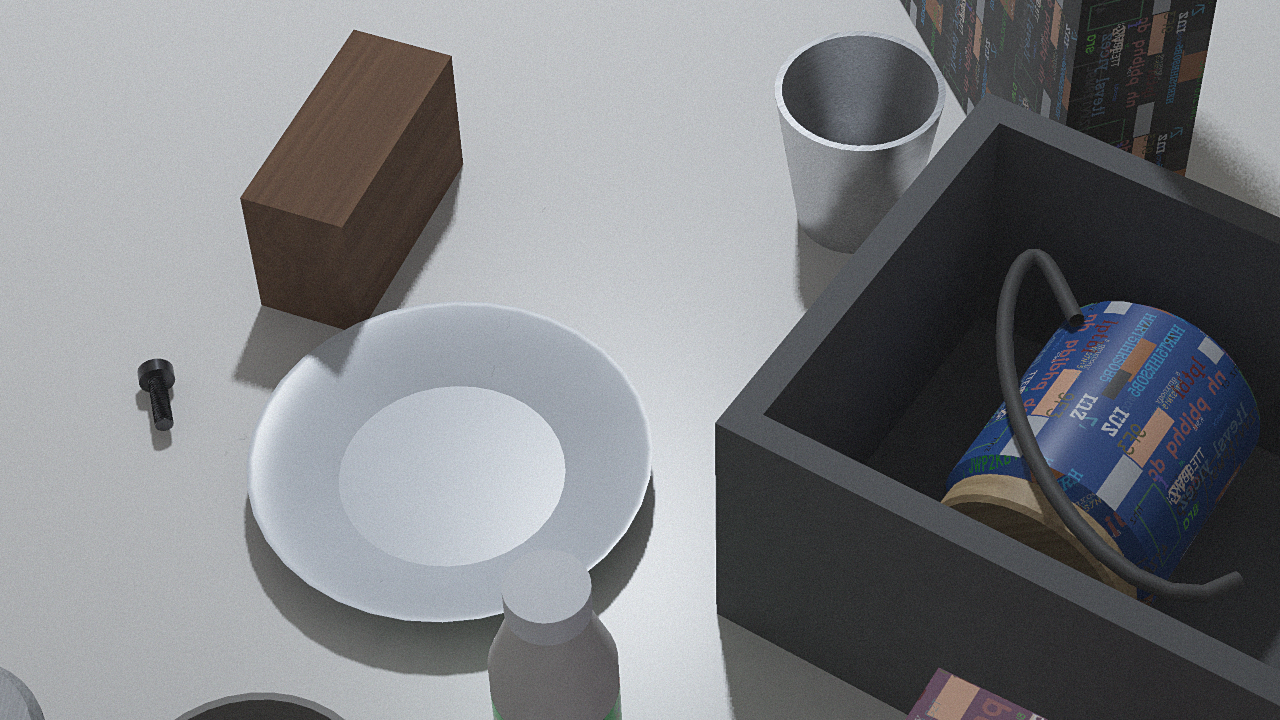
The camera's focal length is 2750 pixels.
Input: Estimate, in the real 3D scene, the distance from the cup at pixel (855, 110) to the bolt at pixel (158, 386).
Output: around 12.8 inches
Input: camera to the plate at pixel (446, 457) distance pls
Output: around 44.4 inches
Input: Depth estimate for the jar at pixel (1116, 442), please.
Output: around 40.0 inches
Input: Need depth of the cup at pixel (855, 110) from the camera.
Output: around 47.5 inches
